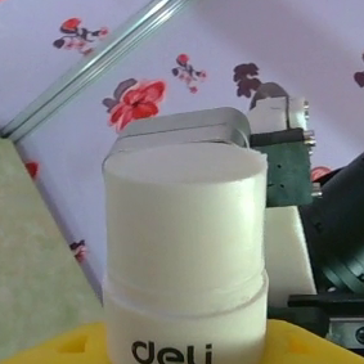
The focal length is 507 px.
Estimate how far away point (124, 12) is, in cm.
82.7
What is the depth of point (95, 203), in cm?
87.6
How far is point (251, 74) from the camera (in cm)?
80.9
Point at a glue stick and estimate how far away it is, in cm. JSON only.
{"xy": [185, 279], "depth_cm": 6.4}
